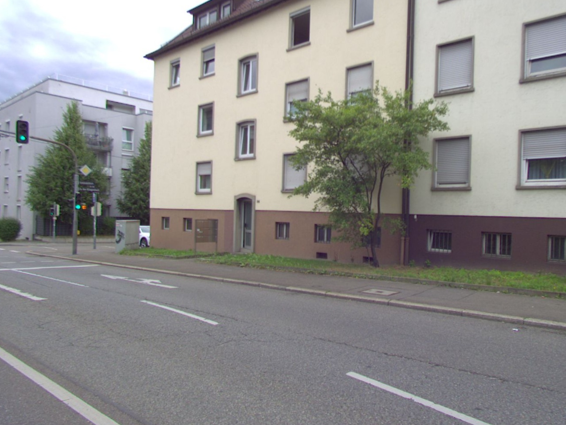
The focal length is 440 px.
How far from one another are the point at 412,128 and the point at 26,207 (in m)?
35.6

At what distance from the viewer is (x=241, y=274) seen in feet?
46.0

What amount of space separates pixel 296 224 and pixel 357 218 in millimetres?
3158

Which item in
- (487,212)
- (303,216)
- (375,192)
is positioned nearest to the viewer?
(487,212)

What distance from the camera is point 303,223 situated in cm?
1780

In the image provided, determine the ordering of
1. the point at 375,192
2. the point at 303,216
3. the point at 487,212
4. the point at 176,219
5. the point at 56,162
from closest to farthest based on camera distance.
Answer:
the point at 487,212, the point at 375,192, the point at 303,216, the point at 176,219, the point at 56,162

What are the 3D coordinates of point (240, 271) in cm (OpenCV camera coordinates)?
(-140, 190, 1495)

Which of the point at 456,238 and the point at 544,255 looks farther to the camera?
the point at 456,238

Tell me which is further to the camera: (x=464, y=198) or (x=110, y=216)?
(x=110, y=216)

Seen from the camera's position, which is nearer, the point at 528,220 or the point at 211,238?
the point at 528,220

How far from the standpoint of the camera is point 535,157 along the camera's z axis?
38.2 feet

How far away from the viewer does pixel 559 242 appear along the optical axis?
11245 mm

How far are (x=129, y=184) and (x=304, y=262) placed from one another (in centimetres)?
3167

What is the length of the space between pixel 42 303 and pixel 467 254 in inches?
432

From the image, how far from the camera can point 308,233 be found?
57.9 ft

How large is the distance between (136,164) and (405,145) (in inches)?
1426

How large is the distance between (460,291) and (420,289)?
0.88m

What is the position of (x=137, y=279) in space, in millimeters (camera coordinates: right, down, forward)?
(-4498, 2030, 14217)

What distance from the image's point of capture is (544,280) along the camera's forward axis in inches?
392

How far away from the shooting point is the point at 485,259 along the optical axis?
12536 mm

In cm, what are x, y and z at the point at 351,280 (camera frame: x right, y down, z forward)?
(187, 179, 1185)

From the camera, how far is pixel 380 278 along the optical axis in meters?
11.6

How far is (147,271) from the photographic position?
52.5 feet
